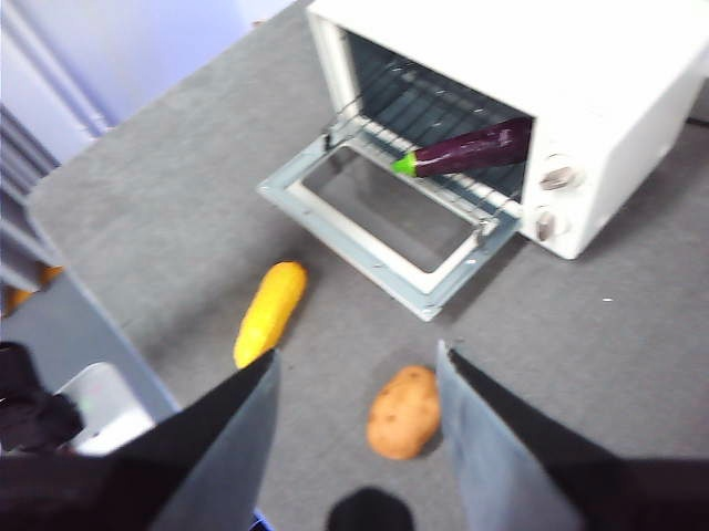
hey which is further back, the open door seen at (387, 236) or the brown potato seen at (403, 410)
open door

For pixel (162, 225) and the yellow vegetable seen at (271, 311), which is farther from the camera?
pixel (162, 225)

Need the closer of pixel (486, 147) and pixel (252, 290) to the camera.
pixel (486, 147)

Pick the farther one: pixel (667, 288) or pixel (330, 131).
pixel (330, 131)

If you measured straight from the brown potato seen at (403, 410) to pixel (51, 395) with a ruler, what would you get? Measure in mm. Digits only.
371

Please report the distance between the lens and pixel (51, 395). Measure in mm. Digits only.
526

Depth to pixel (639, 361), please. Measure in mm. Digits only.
498

